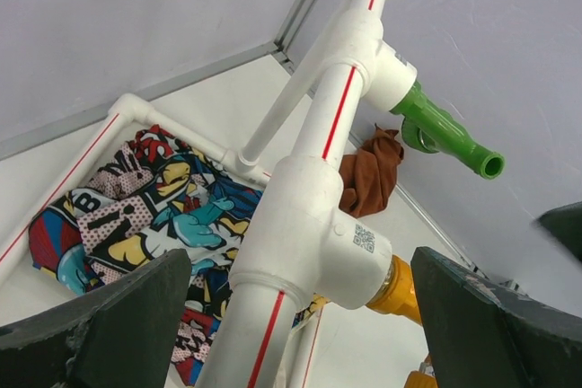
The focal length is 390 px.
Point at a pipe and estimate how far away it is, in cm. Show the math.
Position in the image: (236, 378)
Opposite edges: (212, 346), (276, 372)
Apparent size = √((276 − 212)² + (372 − 346)²) = 69 px
Real size ≈ 2.3 cm
Depth = focal length × real size ÷ apparent size = 390 × 2.3 ÷ 69 = 13.0 cm
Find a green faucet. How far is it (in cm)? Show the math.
Position in the image: (435, 134)
Opposite edges: (400, 102), (487, 178)
Apparent size = √((487 − 400)² + (178 − 102)²) = 116 px
Real size ≈ 8.3 cm
Depth = focal length × real size ÷ apparent size = 390 × 8.3 ÷ 116 = 27.9 cm
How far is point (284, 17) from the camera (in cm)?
81.1
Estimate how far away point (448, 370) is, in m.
0.112
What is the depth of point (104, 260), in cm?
42.6
